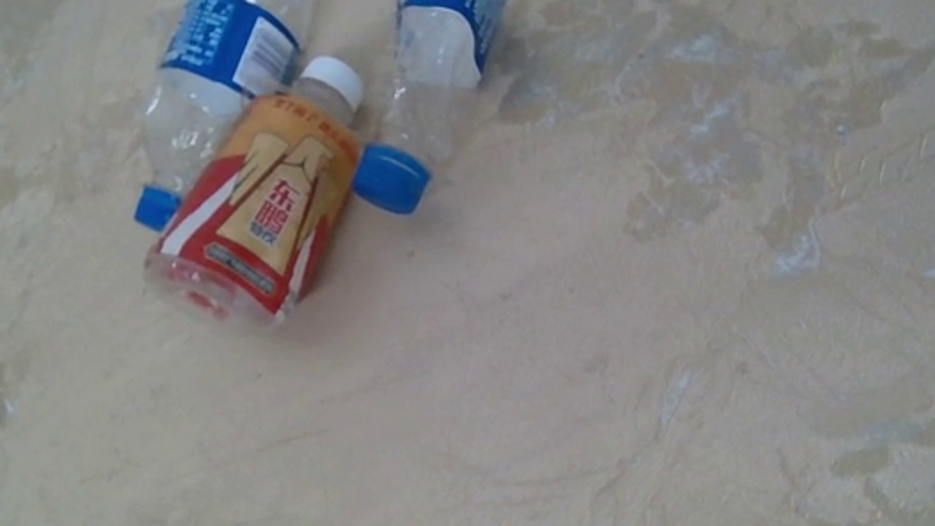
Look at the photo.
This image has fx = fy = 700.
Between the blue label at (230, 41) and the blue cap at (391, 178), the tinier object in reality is the blue cap.
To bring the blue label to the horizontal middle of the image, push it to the right.
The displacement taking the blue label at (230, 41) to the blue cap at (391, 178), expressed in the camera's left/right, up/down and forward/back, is 77 millimeters to the right, 70 millimeters down and 31 millimeters back.
